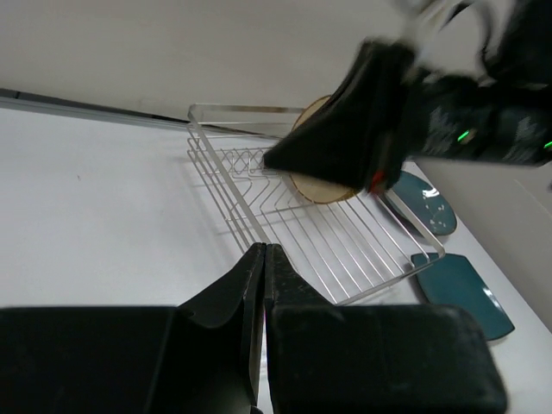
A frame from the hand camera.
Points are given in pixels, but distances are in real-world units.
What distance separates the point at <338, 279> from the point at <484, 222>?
536 millimetres
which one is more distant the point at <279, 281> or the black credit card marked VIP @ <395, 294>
I don't see a black credit card marked VIP.
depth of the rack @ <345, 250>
628 millimetres
